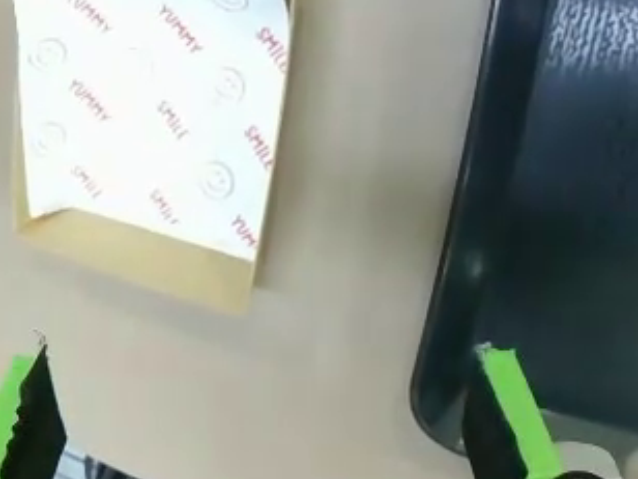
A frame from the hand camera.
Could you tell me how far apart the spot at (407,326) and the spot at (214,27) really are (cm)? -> My estimate is 15.3cm.
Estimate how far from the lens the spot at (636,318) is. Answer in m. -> It's 0.289m away.
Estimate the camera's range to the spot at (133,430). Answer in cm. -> Around 40.1cm.
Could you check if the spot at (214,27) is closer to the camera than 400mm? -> yes
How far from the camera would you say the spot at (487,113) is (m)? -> It's about 0.264m away.
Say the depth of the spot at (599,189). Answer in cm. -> Approximately 27.9cm.
